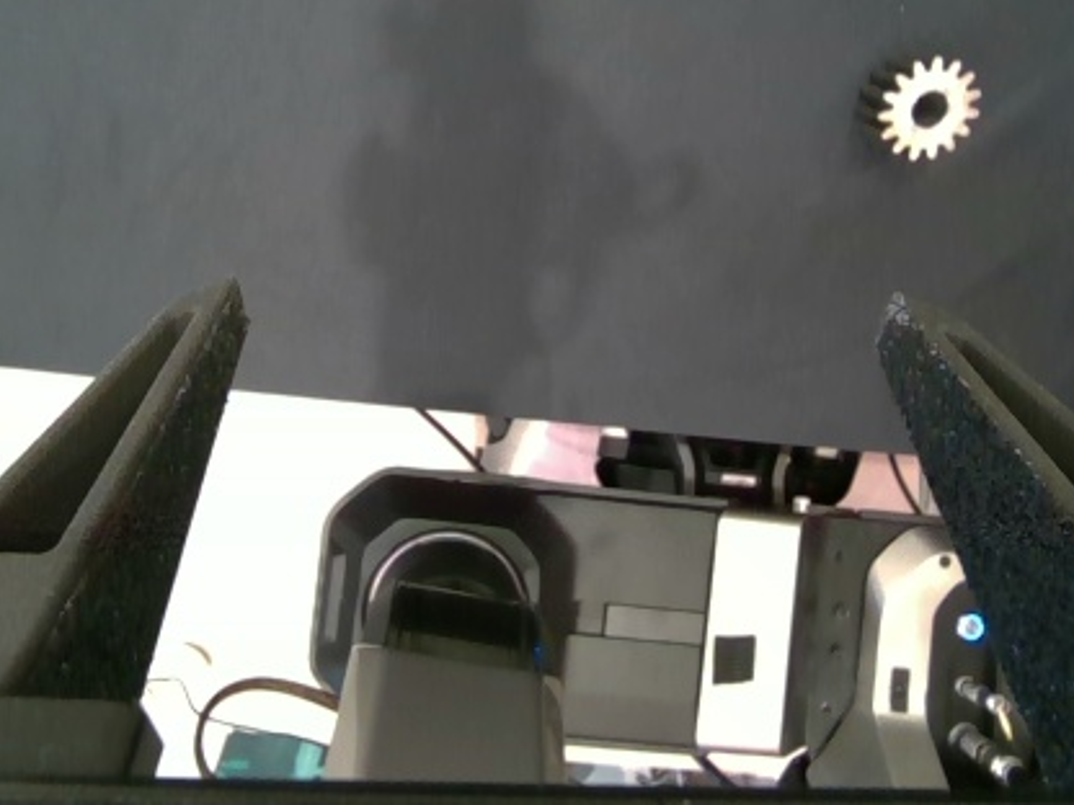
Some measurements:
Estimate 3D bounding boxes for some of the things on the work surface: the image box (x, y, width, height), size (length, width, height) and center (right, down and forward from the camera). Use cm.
small metal gear: [862, 57, 119, 106], [5.0, 4.0, 2.5], [16.7, -12.6, 35.9] cm

